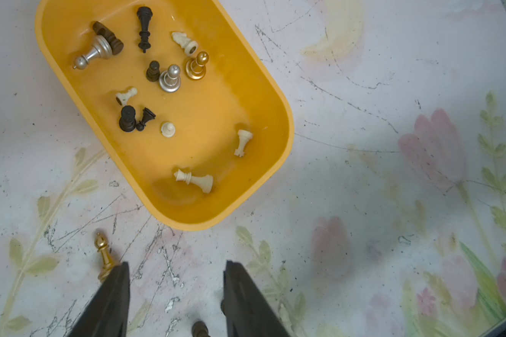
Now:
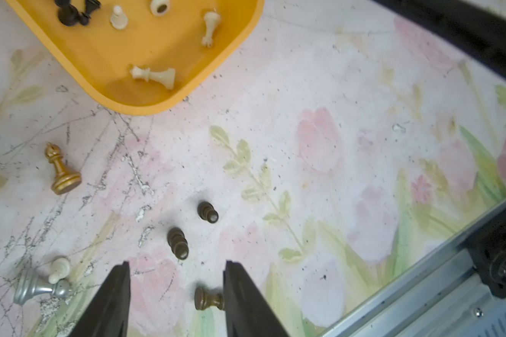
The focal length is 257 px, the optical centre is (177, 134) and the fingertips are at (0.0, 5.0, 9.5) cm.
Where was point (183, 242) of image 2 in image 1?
out of view
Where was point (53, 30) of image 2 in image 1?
[112, 134]
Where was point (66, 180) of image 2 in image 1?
[109, 268]
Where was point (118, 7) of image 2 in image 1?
[168, 118]
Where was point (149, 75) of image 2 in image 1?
[190, 179]
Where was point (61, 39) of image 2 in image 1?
[118, 142]
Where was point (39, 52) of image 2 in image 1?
[99, 151]
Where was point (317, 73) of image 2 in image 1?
[331, 184]
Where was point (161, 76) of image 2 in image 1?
[200, 181]
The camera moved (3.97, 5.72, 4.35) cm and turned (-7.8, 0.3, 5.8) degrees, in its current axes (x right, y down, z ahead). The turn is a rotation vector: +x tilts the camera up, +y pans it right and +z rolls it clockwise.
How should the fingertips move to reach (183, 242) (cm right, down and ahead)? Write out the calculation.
Same point in image 1: out of view, so can't triangulate
Depth by eye ~ 21.3 cm
Right of the camera ~ 0.5 cm
Down from the camera ~ 8.4 cm
From the fingertips = (right, down, depth) - fingertips = (0.5, 8.4, 21.3) - (0.0, 5.0, 9.5) = (0.5, 3.4, 11.8) cm
Would closing now pinch that exact spot? no
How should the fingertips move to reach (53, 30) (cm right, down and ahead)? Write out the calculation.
Same point in image 1: (112, 134)
Lens distortion: small, but non-square pixels can throw off triangulation
Depth by eye ~ 22.9 cm
Right of the camera ~ -11.1 cm
Down from the camera ~ -8.6 cm
From the fingertips = (right, down, depth) - fingertips = (-11.1, -8.6, 22.9) - (0.0, 5.0, 9.5) = (-11.1, -13.6, 13.4) cm
Would closing now pinch that exact spot? no
